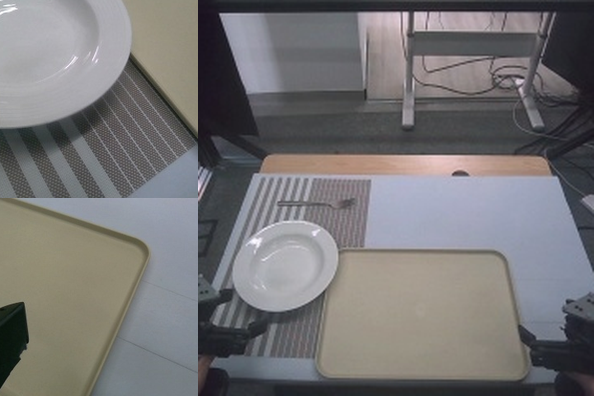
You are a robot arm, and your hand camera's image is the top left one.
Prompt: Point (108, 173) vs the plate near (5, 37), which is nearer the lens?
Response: point (108, 173)

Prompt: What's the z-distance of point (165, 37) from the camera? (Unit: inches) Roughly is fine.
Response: Close to 10 inches.

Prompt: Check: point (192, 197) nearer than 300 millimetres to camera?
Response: Yes

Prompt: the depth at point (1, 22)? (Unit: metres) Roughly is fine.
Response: Looks like 0.23 metres.

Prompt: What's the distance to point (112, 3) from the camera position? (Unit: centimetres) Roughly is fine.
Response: Approximately 24 centimetres.

